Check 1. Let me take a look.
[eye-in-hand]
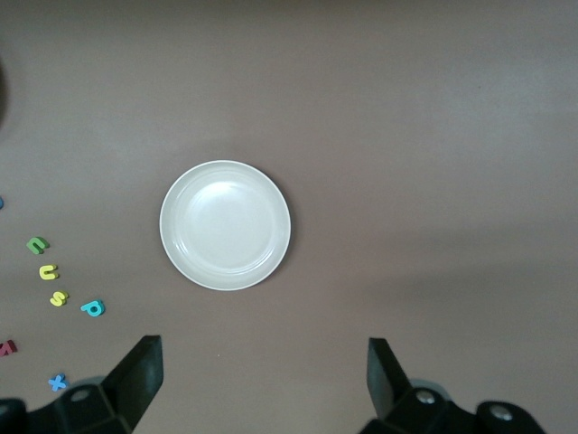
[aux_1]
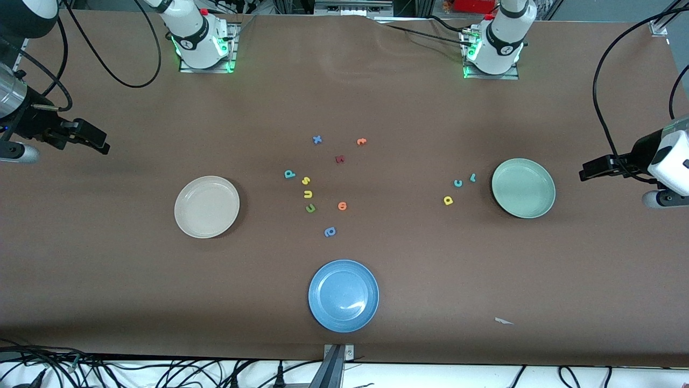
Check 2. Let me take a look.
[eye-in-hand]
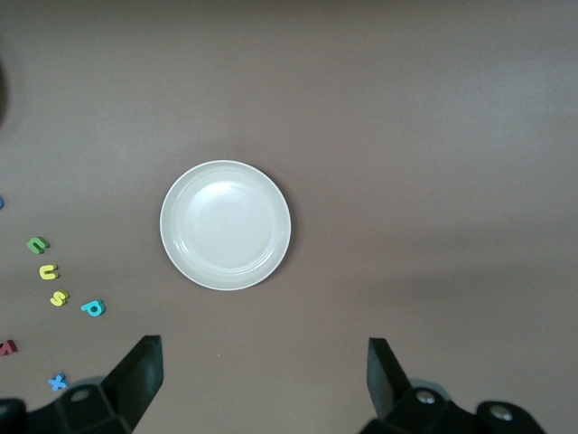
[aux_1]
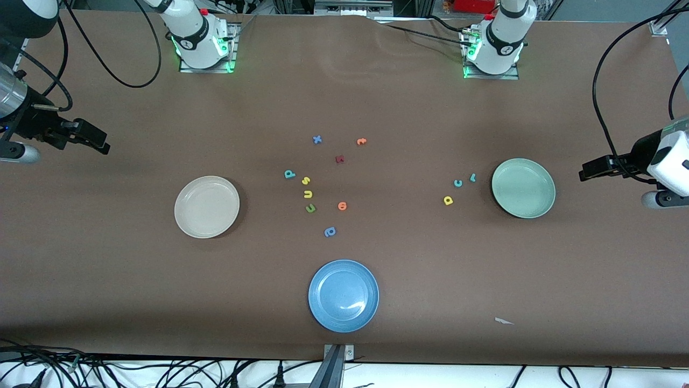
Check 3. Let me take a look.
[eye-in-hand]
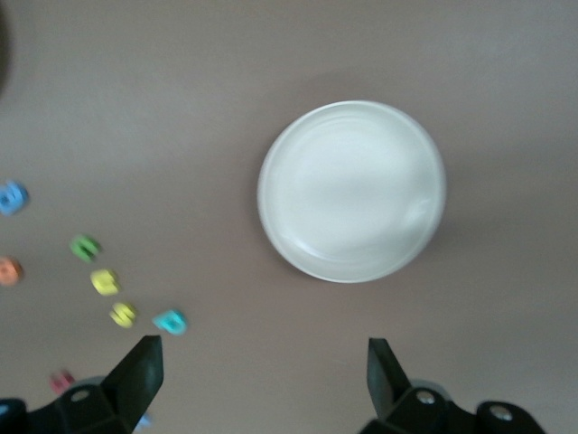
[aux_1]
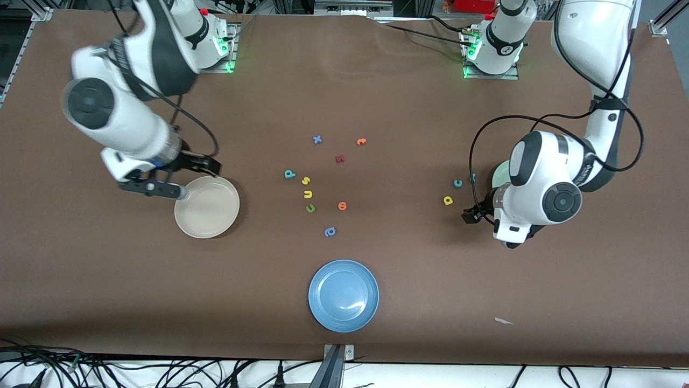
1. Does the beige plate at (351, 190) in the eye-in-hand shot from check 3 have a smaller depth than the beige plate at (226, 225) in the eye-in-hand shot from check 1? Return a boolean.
true
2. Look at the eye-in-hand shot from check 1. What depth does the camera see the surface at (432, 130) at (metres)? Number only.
0.524
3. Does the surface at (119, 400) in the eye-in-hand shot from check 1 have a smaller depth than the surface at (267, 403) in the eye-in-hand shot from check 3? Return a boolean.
true
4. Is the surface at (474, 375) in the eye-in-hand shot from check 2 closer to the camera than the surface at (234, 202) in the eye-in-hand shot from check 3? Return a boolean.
false
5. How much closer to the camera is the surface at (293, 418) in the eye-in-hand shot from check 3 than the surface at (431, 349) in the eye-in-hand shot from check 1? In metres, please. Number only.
0.097
